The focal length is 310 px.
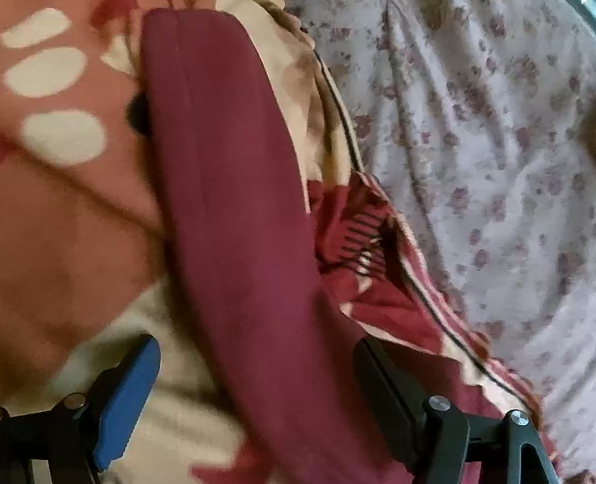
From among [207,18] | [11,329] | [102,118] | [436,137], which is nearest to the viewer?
[11,329]

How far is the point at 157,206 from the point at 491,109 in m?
0.38

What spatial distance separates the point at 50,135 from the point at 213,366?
11.9 cm

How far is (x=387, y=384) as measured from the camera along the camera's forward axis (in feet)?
0.28

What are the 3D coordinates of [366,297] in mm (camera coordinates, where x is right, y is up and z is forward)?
(60, -47, 260)

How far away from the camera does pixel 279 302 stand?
15.1 cm

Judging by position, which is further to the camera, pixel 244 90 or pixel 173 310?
pixel 244 90

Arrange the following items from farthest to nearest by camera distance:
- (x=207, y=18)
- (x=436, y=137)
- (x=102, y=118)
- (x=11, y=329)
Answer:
1. (x=436, y=137)
2. (x=207, y=18)
3. (x=102, y=118)
4. (x=11, y=329)

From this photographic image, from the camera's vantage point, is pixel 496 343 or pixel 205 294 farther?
pixel 496 343

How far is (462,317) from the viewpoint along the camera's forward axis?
1.034ft

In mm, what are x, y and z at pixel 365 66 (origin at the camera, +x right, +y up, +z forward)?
(79, 192, 292)

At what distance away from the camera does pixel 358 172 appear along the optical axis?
0.906 feet

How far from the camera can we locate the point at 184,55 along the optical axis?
12.9cm

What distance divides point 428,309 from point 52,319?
0.31 m

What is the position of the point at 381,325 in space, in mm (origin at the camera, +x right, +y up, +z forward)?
(74, -71, 255)

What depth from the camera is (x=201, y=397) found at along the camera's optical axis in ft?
0.38

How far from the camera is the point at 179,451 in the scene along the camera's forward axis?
100 mm

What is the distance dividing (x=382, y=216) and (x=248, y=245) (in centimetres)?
15.6

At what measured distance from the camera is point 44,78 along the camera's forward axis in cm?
8.1

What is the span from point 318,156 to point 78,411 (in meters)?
0.22

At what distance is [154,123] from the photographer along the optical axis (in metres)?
0.12

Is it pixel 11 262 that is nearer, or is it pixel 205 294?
pixel 11 262

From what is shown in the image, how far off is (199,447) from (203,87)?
16.8 cm
